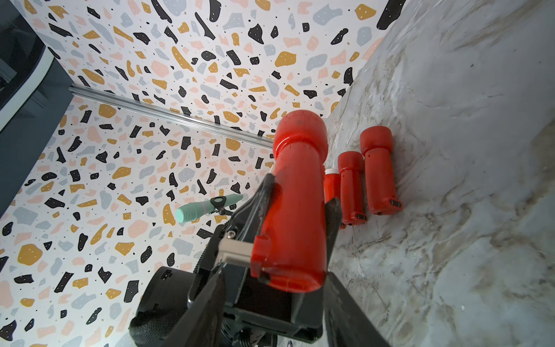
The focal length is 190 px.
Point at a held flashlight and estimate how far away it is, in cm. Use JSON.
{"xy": [295, 204], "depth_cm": 10.2}
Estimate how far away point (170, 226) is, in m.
0.69
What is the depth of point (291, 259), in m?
0.09
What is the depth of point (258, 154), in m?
0.84
